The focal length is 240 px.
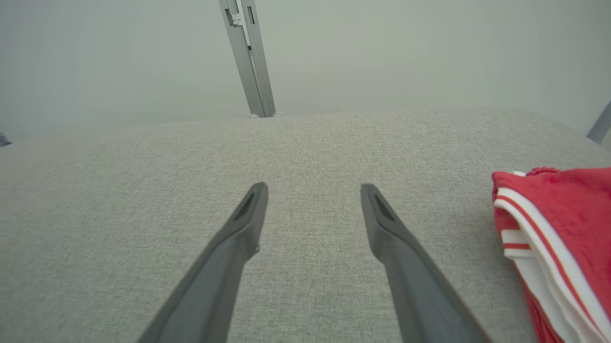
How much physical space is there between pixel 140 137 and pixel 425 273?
1.409ft

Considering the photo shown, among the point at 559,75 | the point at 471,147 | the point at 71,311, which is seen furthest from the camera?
the point at 559,75

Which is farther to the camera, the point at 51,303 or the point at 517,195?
the point at 51,303

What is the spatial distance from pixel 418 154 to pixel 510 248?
141mm

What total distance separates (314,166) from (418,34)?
19.16 inches

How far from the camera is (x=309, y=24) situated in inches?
21.41

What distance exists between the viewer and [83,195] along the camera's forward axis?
261mm

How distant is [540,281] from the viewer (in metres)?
0.117

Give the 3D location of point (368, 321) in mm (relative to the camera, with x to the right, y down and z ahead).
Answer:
(38, 91, 139)

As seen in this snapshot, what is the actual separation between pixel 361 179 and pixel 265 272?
0.122 meters

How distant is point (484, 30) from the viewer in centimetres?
51.5

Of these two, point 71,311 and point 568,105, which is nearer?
point 71,311

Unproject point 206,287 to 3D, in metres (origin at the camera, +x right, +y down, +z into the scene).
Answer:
(-0.026, 0.031, 0.062)

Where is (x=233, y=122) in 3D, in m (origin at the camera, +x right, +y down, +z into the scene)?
(-0.118, -0.079, 0.388)

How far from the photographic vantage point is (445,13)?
0.505 metres

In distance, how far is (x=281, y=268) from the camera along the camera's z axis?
168 millimetres

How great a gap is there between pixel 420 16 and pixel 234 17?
42.4cm

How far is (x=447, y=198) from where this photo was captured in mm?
203

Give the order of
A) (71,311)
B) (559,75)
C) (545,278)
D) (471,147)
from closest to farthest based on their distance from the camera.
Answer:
(545,278) → (71,311) → (471,147) → (559,75)

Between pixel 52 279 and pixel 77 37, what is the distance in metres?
0.724

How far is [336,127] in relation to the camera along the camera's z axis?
327mm

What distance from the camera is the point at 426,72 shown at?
22.88 inches

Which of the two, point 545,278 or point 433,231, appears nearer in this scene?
point 545,278
